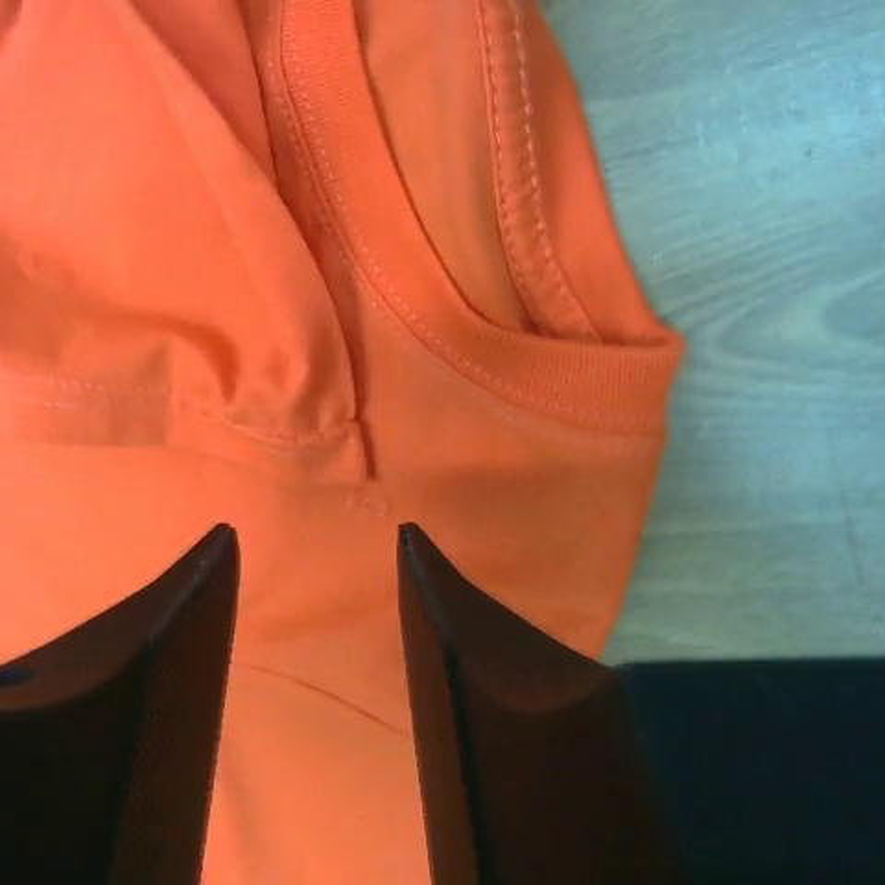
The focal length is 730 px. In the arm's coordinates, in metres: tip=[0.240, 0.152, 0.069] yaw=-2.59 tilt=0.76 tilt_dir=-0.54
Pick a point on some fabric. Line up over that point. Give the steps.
Fabric: at (120, 275)
Spot straight below the gripper: (402, 478)
Error right in the image ~ -0.088 m
Error up in the image ~ 0.055 m
Image right, in the arm's axes = (cos(yaw), sin(yaw)) = (cos(-2.59), sin(-2.59)) = (-0.852, -0.524)
Image up, in the arm's axes = (-sin(yaw), cos(yaw)) = (0.524, -0.852)
Move = error right * image right + error up * image up = -0.088 * (-0.852, -0.524) + 0.055 * (0.524, -0.852) = (0.104, -0.001) m
New position = tip + move = (0.240, 0.152) + (0.104, -0.001) = (0.344, 0.151) m
Length of the move = sqrt(0.104**2 + (-0.001)**2) = 0.104 m
Lined up before moving (within 0.02 m)? 0.104 >= 0.02, so no
